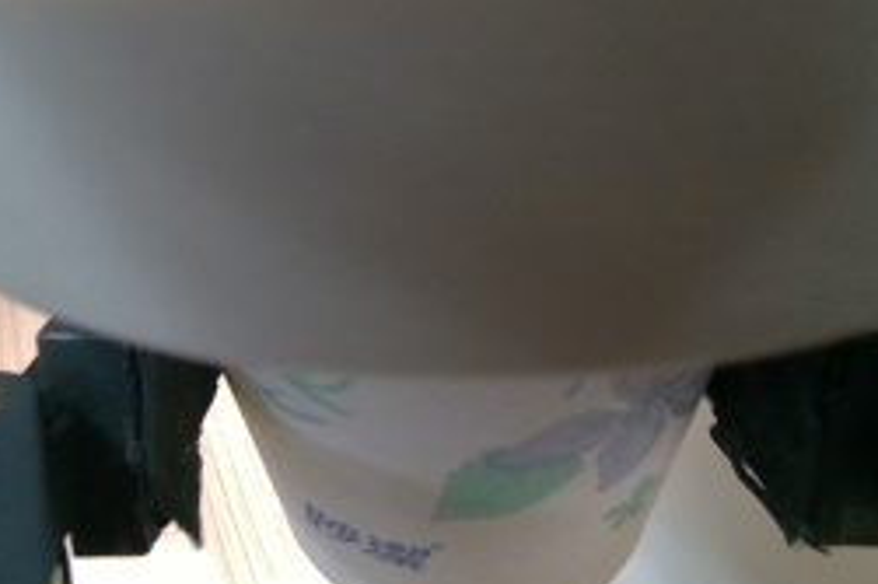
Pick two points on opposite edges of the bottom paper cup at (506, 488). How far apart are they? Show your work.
True span ≈ 4.1 cm
Edges: (279, 490), (660, 487)
Apparent span = √((660 - 279)² + (490 - 487)²) = 381 px
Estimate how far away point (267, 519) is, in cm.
21.2
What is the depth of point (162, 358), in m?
0.07
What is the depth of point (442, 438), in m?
0.07
